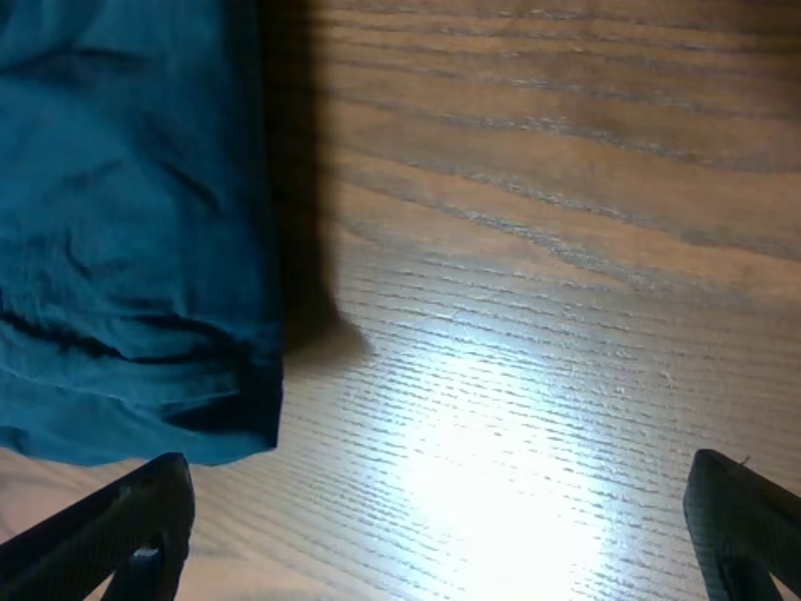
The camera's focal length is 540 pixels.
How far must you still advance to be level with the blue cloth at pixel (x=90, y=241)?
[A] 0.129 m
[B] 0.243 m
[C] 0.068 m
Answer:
[A] 0.129 m
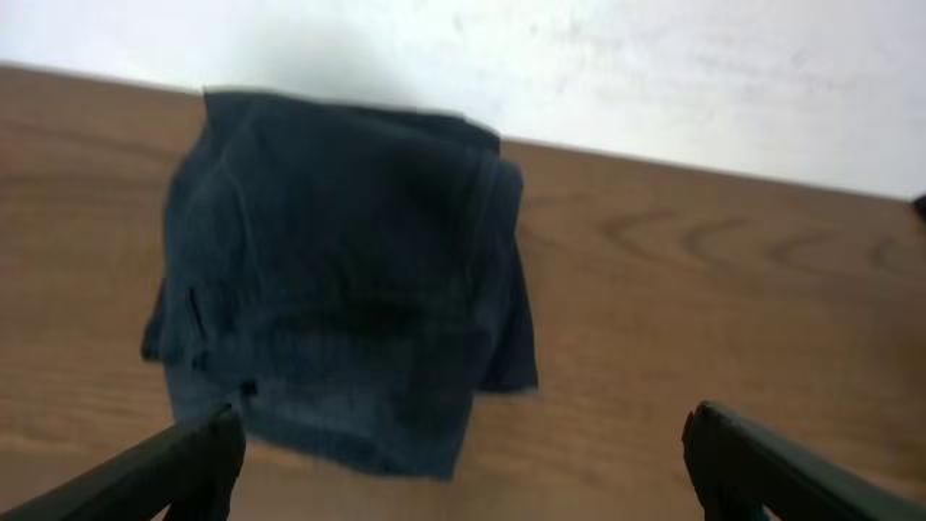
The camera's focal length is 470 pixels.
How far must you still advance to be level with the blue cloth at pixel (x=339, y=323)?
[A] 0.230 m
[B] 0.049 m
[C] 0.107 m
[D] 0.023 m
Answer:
[A] 0.230 m
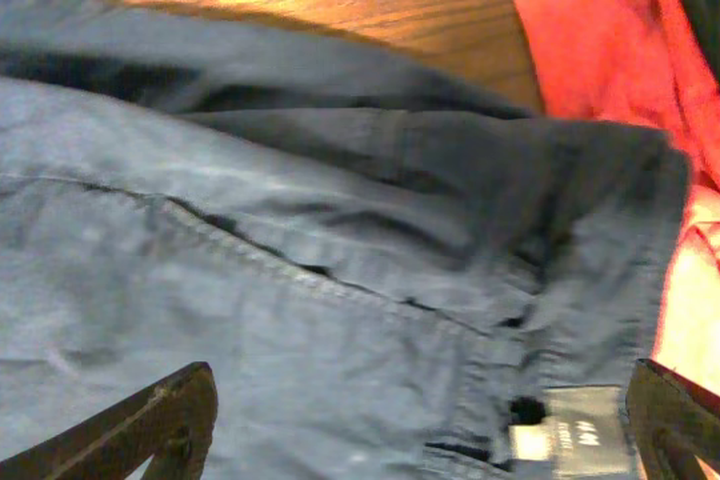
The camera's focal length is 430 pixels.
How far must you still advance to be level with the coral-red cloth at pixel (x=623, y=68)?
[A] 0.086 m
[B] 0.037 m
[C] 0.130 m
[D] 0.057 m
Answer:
[C] 0.130 m
